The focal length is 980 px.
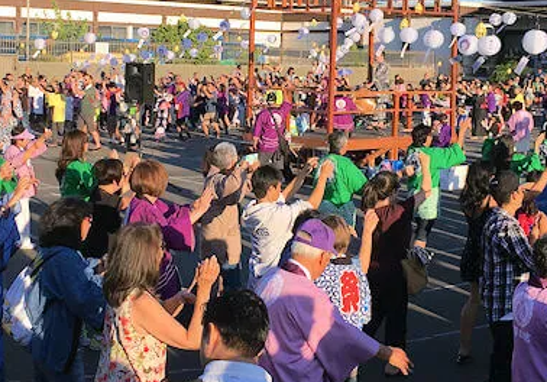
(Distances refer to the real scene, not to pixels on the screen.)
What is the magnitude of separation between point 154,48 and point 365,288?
1213 inches

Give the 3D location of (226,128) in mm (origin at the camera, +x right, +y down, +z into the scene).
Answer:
(-1252, -1681, 26377)

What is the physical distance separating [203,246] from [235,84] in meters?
19.6

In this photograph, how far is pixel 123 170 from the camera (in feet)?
23.3

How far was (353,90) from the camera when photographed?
17.5 m

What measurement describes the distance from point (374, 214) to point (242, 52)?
111 ft

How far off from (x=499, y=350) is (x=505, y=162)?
343 centimetres

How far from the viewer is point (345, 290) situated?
488 centimetres

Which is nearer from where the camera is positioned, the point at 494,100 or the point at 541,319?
the point at 541,319

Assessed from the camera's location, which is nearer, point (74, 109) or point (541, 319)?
point (541, 319)

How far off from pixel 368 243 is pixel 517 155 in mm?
4586

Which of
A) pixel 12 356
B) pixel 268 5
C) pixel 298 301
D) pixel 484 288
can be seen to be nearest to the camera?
pixel 298 301

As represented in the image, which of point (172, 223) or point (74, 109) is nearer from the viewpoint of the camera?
point (172, 223)

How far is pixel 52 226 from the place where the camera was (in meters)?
4.78

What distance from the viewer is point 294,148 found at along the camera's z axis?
15933mm

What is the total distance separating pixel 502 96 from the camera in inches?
997

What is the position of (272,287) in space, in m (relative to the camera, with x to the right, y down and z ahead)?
(0.00, 0.41, 4.19)

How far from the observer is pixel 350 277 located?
490 centimetres

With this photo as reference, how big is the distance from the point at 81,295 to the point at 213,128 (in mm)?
21779

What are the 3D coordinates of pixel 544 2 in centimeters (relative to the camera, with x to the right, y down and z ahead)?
(1066, -742, 3831)

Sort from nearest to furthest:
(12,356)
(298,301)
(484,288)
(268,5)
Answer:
1. (298,301)
2. (484,288)
3. (12,356)
4. (268,5)

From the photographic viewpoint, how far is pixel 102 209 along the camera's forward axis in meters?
6.77

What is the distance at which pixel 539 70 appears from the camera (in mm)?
36288
